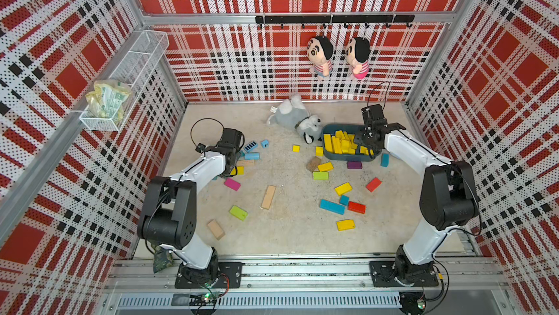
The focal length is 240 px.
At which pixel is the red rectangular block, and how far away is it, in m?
(359, 208), 0.886 m
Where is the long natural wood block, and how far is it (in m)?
(266, 203), 0.892 m
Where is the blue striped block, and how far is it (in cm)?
(251, 145), 105.4 cm
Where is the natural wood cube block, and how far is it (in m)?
(215, 228), 0.825 m
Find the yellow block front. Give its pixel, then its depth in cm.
(346, 224), 84.6 cm
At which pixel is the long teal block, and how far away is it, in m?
(328, 205), 0.892 m
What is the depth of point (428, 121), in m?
1.14
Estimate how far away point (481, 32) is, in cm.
82.3
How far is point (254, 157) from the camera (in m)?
1.02
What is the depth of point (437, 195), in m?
0.48
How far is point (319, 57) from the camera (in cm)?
93.1
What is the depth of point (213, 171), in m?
0.62
